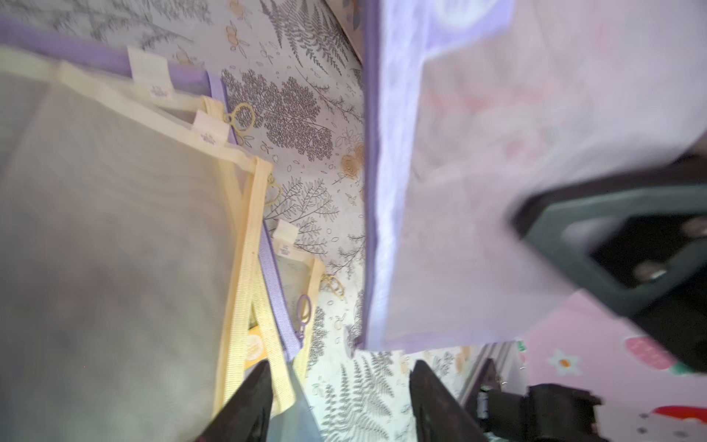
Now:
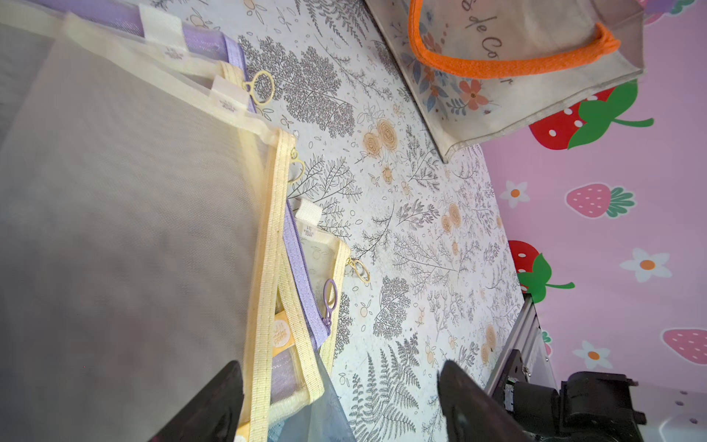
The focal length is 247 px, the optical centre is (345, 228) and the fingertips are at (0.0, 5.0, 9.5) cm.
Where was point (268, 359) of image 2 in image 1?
[240, 371]
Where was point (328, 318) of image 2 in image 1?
[301, 332]
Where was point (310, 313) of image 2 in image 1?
[284, 327]
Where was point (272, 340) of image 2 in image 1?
[245, 353]
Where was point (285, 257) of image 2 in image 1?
[260, 276]
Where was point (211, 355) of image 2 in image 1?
[186, 366]
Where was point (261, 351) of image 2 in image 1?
[234, 364]
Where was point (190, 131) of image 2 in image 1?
[173, 162]
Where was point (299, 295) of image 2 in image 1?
[273, 310]
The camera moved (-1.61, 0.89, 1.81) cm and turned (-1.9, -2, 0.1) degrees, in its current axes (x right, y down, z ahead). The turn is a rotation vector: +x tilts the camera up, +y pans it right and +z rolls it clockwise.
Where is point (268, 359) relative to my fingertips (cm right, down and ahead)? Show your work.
Match in image 1: (240, 371)
Lens distortion: small
Corrected for the turn = (240, 371) rotated by (1.9, 2, -0.1) degrees = (252, 359)
Shift in x = 252 - 268 = -16 px
Pixels from centre = 252 - 345 = -93 px
Depth = (focal length * move right - pixels from centre * move ahead) / shift = (247 * (-1.61) - (-93) * 1.81) / (-16) = (-397.67 - (-168.33)) / (-16) = -229.34 / (-16) = 14.3 cm
Right of the camera ≈ -4.4 cm
Down from the camera ≈ 7.1 cm
From the fingertips = (right, down, depth) - fingertips = (-4.4, 7.1, 14.3) - (0.0, 5.0, 9.5) = (-4.4, 2.1, 4.8) cm
Between the fingers? no
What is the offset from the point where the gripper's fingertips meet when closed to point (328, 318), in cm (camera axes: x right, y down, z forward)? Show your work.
Match in image 1: (301, 332)
Lens distortion: small
Corrected for the turn = (301, 332) rotated by (1.9, 2, -0.1) degrees = (311, 322)
Shift in x = 311 - 328 = -17 px
Pixels from centre = 311 - 345 = -34 px
Depth = (focal length * move right - pixels from centre * move ahead) / shift = (247 * (-1.61) - (-34) * 1.81) / (-17) = (-397.67 - (-61.54)) / (-17) = -336.13 / (-17) = 19.8 cm
Right of the camera ≈ -1.3 cm
Down from the camera ≈ 6.7 cm
From the fingertips = (right, down, depth) - fingertips = (-1.3, 6.7, 19.8) - (0.0, 5.0, 9.5) = (-1.3, 1.7, 10.3) cm
Between the fingers? no
